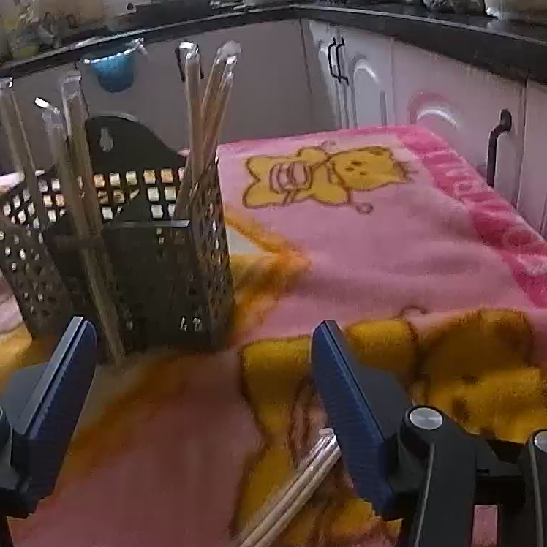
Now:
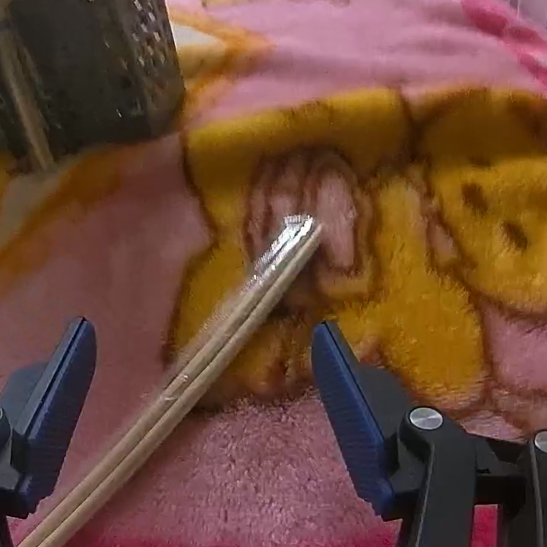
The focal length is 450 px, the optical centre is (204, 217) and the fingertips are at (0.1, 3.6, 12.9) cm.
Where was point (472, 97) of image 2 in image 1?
[468, 326]
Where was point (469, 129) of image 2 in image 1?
[462, 352]
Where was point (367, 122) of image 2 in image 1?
[384, 351]
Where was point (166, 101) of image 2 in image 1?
[222, 314]
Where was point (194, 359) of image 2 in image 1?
[254, 532]
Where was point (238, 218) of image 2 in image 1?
[284, 426]
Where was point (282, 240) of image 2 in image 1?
[318, 448]
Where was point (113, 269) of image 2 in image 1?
[185, 461]
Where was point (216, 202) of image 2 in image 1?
[266, 413]
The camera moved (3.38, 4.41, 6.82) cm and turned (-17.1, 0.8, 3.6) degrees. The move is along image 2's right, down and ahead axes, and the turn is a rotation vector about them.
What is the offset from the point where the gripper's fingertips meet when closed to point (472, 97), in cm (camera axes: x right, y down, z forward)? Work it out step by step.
Match in image 1: (468, 326)
Lens distortion: too large to triangulate
Depth by eye ≈ 19.5 cm
Right of the camera ≈ 13.8 cm
Down from the camera ≈ -6.2 cm
From the fingertips = (right, down, depth) − fingertips = (13.8, -6.2, 19.5) − (0.1, 3.6, 12.9) = (13.7, -9.8, 6.6) cm
Between the fingers? no
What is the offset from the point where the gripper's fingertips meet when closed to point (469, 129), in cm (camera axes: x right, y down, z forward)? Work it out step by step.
Match in image 1: (462, 352)
Lens distortion: too large to triangulate
Depth by eye ≈ 19.2 cm
Right of the camera ≈ 13.1 cm
Down from the camera ≈ -4.4 cm
From the fingertips = (right, down, depth) − fingertips = (13.1, -4.4, 19.2) − (0.1, 3.6, 12.9) = (13.0, -8.0, 6.3) cm
Between the fingers? no
